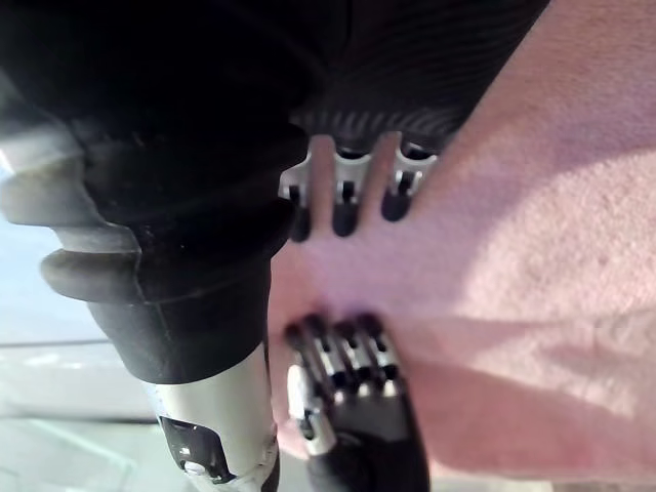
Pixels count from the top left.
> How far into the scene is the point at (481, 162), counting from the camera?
16.4 centimeters
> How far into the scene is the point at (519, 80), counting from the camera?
13.2 centimeters
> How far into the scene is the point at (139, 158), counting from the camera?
4.5 centimeters
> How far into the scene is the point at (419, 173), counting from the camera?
12.7 centimeters
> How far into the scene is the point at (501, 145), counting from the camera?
15.6 centimeters
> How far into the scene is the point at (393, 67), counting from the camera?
6.9 centimeters
